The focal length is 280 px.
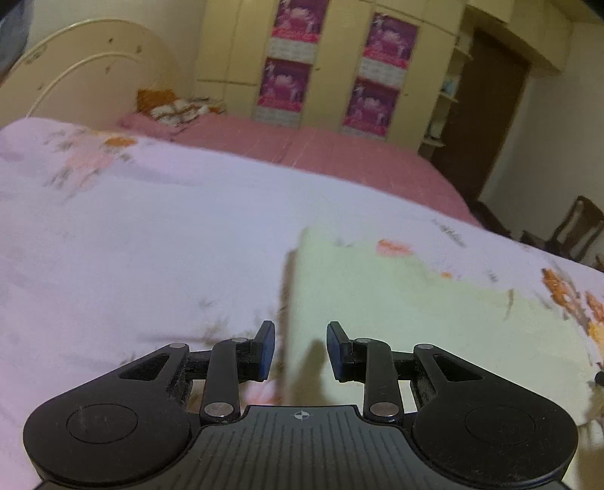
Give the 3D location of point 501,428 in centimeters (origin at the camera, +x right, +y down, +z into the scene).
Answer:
(4.6, 3.9, 4.6)

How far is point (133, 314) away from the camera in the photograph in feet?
0.514

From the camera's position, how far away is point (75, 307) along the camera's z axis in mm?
145

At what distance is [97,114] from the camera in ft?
3.178

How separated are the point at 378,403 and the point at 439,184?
1.575 m

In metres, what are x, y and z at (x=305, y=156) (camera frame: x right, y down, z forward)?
(0.007, -0.466, 1.173)

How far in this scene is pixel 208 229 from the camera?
9.22 inches

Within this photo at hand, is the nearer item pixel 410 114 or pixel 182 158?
pixel 182 158

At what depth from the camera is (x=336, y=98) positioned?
2.035m

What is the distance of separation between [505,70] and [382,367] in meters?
3.565

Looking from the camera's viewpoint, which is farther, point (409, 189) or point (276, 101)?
point (276, 101)

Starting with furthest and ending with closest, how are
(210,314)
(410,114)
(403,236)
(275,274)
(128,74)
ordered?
(410,114)
(128,74)
(403,236)
(275,274)
(210,314)

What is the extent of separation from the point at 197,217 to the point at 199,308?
0.340ft

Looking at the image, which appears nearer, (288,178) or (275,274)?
(275,274)

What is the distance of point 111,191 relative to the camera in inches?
9.57

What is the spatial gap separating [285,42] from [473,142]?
2.215 m

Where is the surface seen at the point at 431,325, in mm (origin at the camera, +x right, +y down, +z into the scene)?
(98, 48, 199)

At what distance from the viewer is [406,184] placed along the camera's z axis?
3.980 feet

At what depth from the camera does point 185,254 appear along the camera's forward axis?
0.679 ft

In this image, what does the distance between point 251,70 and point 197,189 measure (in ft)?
7.353

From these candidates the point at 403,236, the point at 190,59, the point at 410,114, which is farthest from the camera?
the point at 410,114

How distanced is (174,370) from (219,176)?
275mm

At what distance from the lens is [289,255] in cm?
23.1
